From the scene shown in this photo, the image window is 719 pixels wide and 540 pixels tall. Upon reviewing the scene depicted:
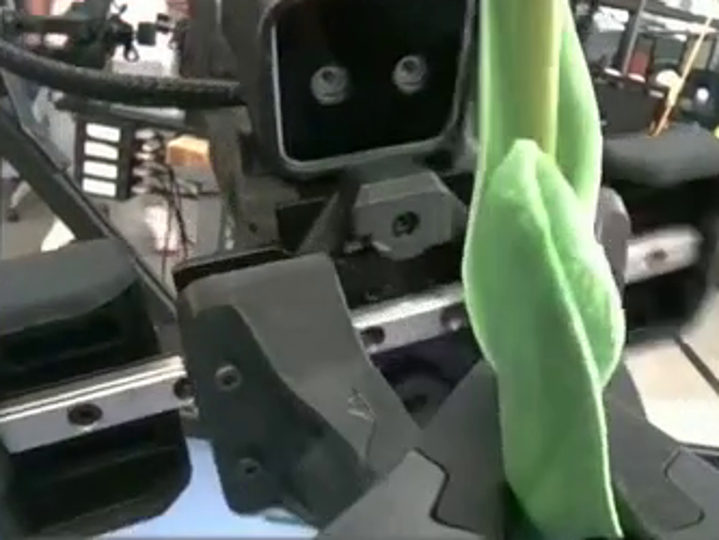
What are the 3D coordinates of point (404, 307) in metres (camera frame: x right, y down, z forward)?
(0.011, 0.009, 0.163)

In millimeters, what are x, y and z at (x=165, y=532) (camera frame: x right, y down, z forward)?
(-100, 138, 387)

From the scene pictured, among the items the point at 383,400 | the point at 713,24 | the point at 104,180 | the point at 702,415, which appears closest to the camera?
the point at 383,400

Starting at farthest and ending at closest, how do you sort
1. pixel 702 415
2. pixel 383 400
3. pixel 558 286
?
1. pixel 702 415
2. pixel 383 400
3. pixel 558 286

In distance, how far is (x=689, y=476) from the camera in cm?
6.4

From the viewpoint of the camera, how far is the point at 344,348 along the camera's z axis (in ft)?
0.44

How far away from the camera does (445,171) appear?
6.81 inches

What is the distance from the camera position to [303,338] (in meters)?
0.13

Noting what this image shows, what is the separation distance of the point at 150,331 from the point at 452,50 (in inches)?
3.45

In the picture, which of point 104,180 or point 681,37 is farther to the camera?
point 681,37

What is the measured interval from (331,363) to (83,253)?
5.8 cm

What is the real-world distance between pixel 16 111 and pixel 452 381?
0.45 meters

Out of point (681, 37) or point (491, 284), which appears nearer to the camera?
point (491, 284)

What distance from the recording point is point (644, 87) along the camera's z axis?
3600 mm

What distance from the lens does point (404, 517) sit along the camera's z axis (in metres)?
0.06

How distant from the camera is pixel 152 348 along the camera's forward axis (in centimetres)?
15.4

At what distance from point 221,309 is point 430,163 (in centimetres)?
6.6

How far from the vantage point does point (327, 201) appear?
170mm

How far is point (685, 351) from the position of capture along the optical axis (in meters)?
3.12

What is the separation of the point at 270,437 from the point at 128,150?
1.64m

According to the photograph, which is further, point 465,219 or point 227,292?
point 465,219

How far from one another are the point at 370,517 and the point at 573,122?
54 mm

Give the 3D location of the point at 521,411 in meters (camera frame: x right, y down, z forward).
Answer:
(0.017, 0.015, 0.073)
